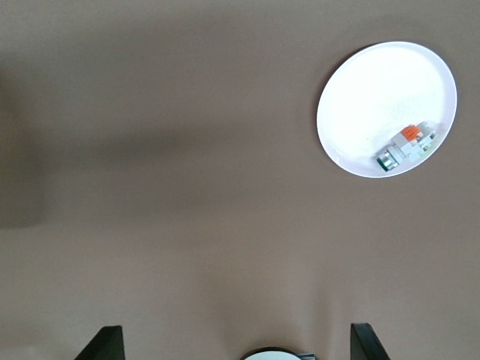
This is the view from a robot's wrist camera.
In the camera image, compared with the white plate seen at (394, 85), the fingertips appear lower.
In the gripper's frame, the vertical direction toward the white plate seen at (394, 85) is up.
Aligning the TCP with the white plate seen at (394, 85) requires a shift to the right.
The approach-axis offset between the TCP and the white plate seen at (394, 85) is 355 millimetres.
